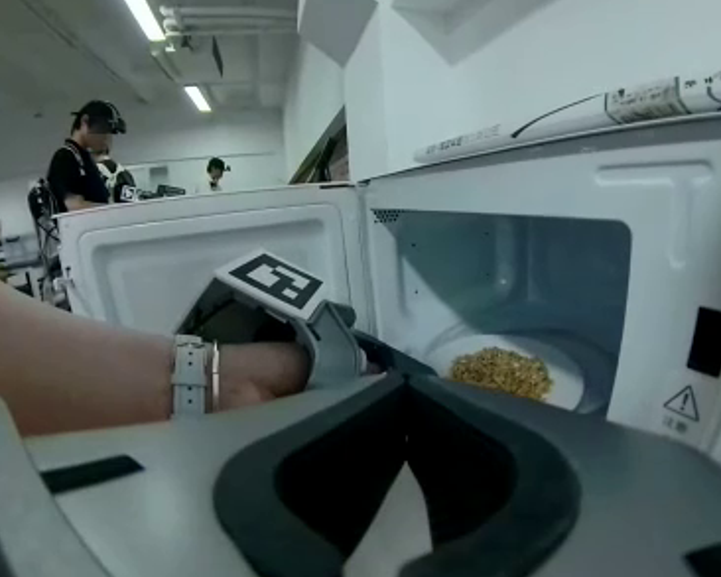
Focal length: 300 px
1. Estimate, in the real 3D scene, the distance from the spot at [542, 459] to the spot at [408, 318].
33 cm
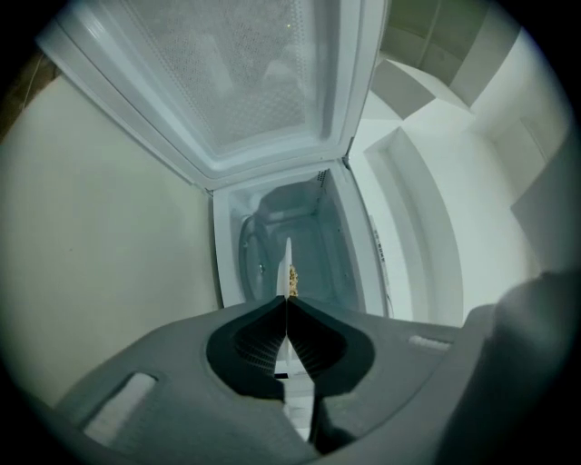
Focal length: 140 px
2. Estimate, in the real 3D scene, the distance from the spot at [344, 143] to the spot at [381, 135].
58 cm
